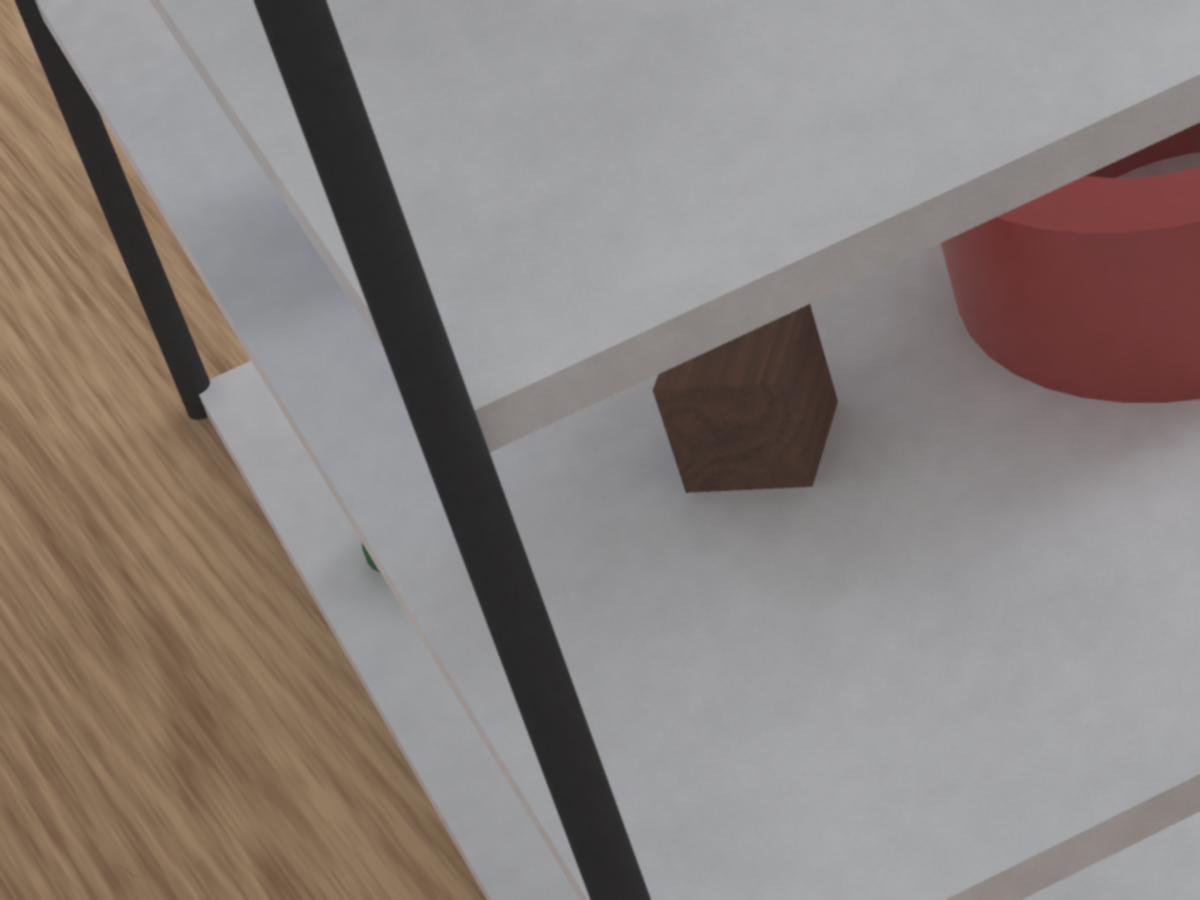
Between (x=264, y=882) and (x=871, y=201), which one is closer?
(x=871, y=201)

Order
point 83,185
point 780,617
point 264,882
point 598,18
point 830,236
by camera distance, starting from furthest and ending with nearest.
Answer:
point 83,185
point 264,882
point 780,617
point 598,18
point 830,236

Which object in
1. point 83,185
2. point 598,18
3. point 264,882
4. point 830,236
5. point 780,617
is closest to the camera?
point 830,236

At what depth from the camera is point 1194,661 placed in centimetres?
79.5

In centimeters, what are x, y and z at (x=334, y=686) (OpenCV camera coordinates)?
(-7.8, 6.9, 112.8)

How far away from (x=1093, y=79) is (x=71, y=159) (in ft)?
2.518

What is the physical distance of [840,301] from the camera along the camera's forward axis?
0.925 meters

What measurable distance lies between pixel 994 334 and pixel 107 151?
397 mm

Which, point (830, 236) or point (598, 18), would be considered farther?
point (598, 18)

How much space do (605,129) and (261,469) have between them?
0.503 metres

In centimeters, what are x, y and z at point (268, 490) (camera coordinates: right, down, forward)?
(-10.3, 1.3, 119.5)

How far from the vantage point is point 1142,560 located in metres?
0.824

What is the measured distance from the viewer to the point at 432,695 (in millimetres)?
1098

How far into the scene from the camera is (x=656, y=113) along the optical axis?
2.356 feet

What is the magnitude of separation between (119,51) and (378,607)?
0.587ft

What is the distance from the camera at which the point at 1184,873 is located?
96.7cm

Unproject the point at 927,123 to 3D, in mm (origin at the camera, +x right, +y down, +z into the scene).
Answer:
(59, -59, 692)

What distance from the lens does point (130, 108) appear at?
1.085 meters

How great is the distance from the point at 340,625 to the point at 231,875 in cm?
9.3

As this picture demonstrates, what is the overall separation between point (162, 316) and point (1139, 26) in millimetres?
580

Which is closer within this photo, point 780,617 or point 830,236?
point 830,236

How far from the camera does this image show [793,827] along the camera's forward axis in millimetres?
788

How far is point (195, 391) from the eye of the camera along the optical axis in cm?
124.5
